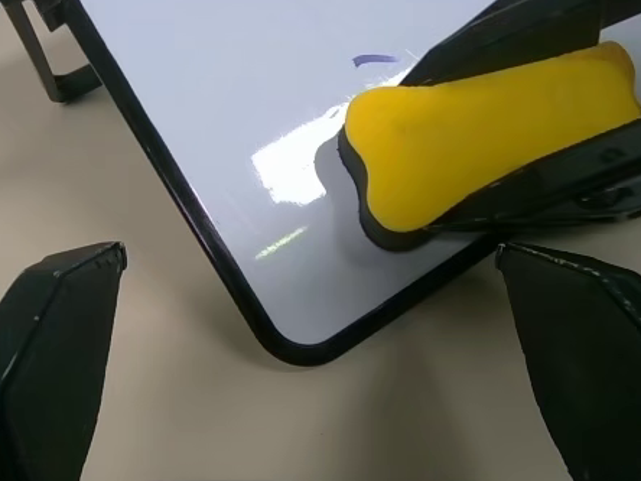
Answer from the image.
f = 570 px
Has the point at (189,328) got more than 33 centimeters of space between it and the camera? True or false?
false
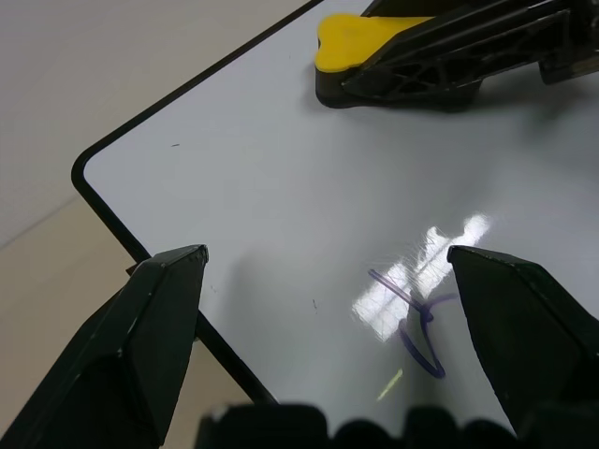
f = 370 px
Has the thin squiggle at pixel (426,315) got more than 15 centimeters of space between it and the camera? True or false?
false
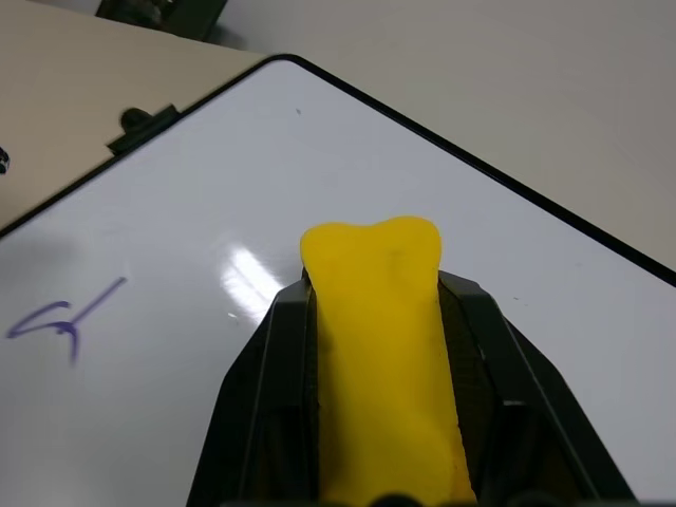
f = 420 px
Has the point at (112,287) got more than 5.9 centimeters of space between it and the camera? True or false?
true
